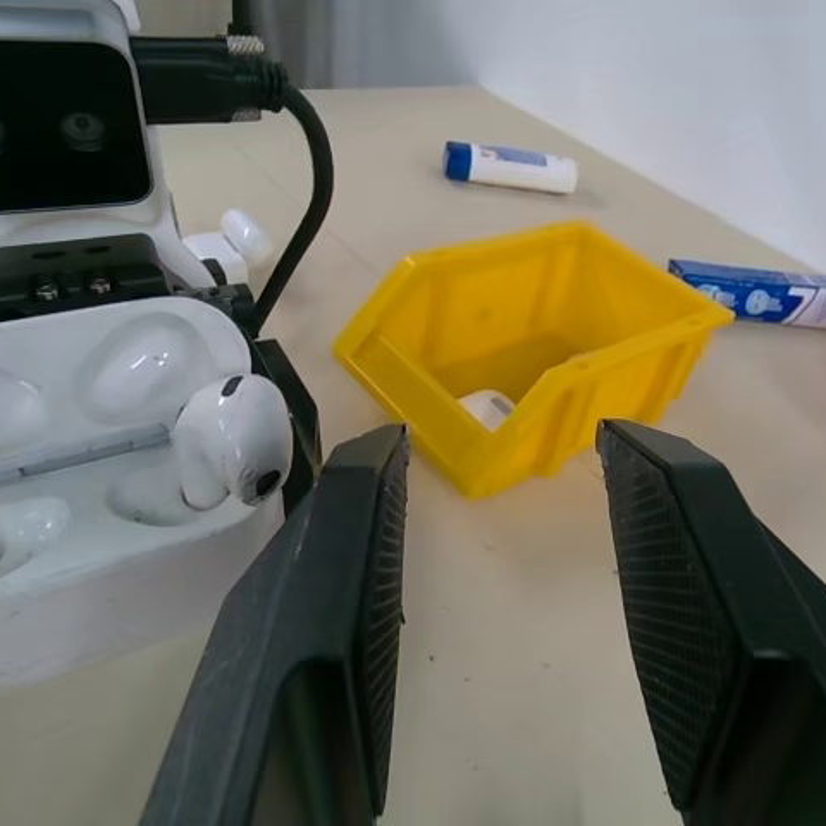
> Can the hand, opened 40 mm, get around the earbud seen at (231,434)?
Yes
